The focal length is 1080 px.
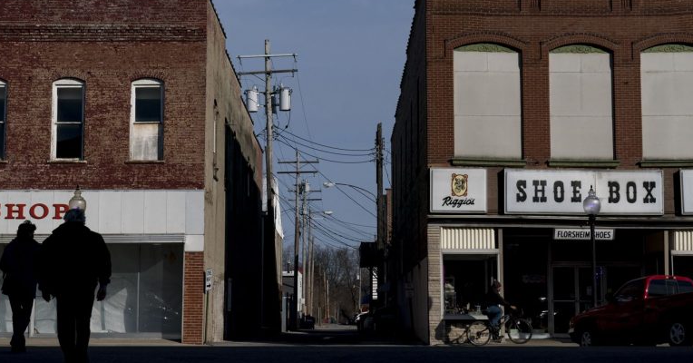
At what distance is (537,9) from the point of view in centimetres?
2889

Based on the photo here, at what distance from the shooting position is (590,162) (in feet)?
93.5

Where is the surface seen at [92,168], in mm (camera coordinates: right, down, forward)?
(-6599, -342, 28059)

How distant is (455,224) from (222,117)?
8.63 m

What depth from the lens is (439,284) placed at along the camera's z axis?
2825 centimetres

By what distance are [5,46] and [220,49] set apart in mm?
6348

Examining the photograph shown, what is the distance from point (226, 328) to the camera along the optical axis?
1317 inches

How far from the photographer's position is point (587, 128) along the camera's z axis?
28.7 m

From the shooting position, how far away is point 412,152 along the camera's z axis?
3654 centimetres

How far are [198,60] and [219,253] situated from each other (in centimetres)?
668

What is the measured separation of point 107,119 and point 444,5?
30.8ft

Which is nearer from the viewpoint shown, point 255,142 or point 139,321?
point 139,321

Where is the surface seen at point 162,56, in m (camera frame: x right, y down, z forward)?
(-4.82, -3.27, 28.27)

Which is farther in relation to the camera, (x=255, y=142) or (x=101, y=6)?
(x=255, y=142)

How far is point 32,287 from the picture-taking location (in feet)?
50.4

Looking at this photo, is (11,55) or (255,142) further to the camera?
(255,142)

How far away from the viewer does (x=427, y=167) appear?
93.2ft

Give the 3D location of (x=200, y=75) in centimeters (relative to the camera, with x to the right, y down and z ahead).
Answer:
(-383, -276, 2820)

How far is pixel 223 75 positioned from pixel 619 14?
1180cm

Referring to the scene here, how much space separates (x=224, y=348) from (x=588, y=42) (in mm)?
15613

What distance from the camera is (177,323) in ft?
92.6
